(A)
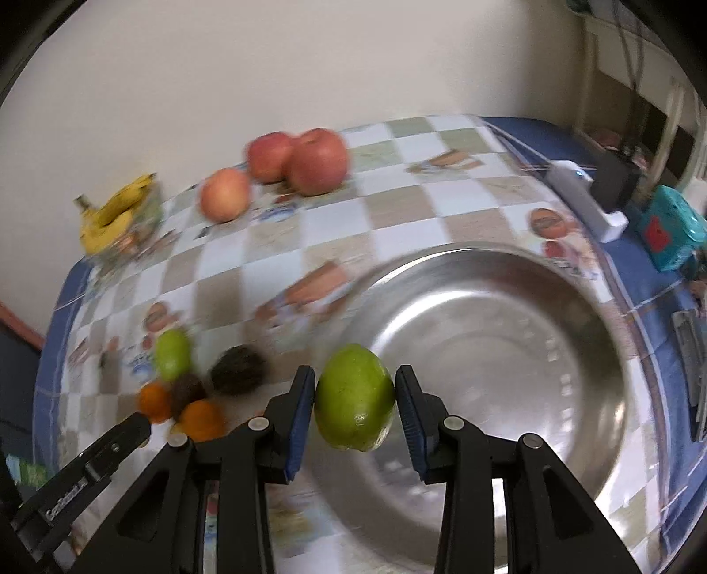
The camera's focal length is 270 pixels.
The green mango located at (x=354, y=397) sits 4.3 inches from the camera.
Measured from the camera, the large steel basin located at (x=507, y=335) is 7.2 inches away.
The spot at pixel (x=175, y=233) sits 13.5 inches from the camera.
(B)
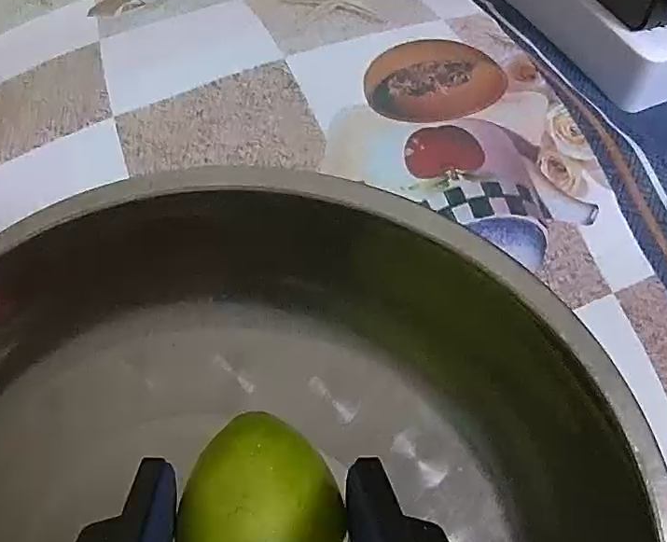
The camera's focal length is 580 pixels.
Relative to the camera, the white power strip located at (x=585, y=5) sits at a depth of 7.8 inches.
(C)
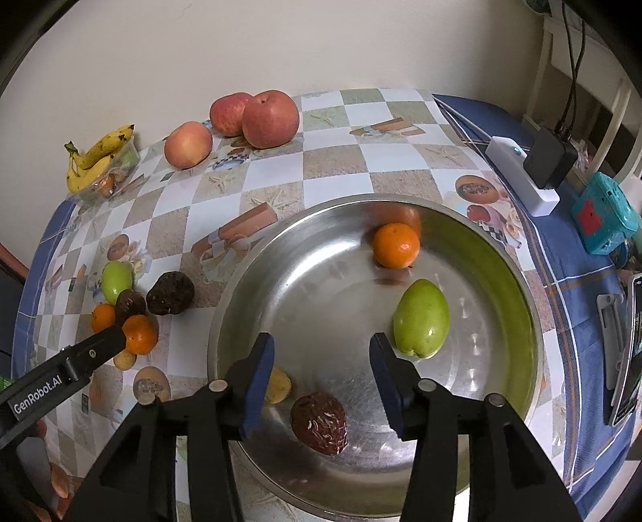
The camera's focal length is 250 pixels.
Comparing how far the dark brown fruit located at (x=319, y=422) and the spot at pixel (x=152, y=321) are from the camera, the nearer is the dark brown fruit located at (x=319, y=422).
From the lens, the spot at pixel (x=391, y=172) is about 8.9 inches away.
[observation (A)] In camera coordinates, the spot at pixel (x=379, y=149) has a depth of 13.0 inches.
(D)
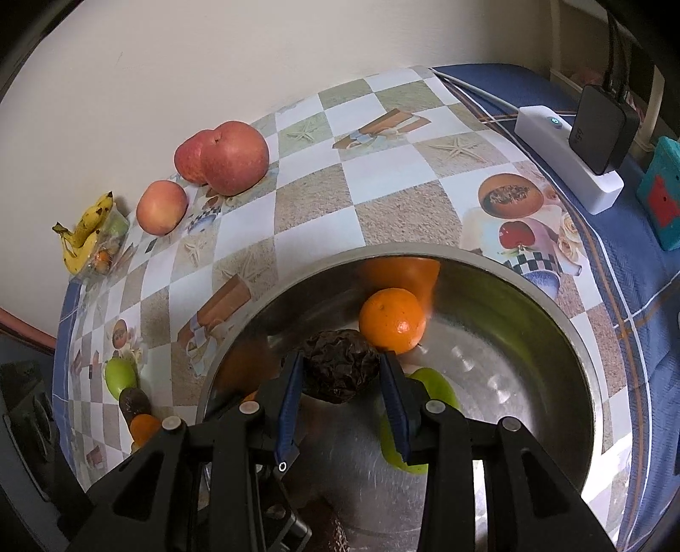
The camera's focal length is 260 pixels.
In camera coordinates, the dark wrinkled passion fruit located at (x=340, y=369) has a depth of 4.4 inches.
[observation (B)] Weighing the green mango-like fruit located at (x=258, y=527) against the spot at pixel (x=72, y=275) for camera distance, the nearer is the green mango-like fruit located at (x=258, y=527).
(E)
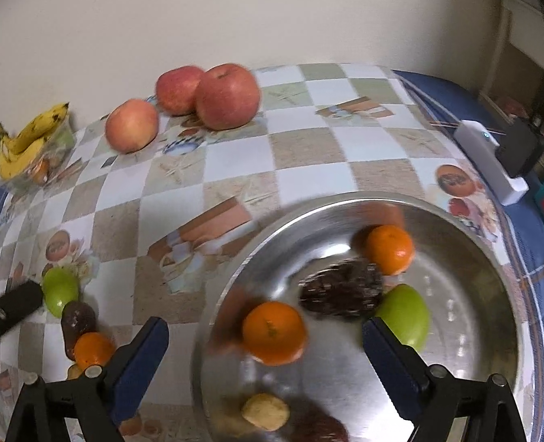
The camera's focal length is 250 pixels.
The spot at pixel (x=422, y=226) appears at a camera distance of 6.5 inches.
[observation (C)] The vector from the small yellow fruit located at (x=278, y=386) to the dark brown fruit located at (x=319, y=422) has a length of 1.5 inches.
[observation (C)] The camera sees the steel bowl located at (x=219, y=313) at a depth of 6.3 inches.
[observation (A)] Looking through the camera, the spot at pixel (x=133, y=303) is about 11.3 inches away.
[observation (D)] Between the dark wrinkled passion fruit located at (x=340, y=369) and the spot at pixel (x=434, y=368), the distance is 2.4 inches.
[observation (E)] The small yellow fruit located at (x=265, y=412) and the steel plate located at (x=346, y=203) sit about 5.7 inches from each other.
